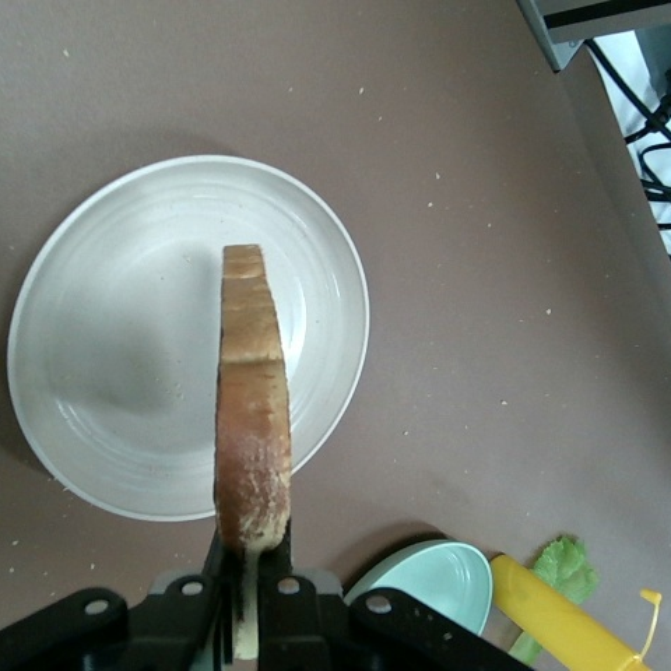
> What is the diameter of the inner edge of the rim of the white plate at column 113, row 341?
Approximately 7 inches.
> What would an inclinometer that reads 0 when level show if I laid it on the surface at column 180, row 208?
Approximately 14°.
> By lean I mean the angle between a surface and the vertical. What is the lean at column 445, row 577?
Approximately 71°.
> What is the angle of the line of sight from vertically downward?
Approximately 40°.
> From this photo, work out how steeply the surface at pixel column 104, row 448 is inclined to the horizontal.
Approximately 15°.
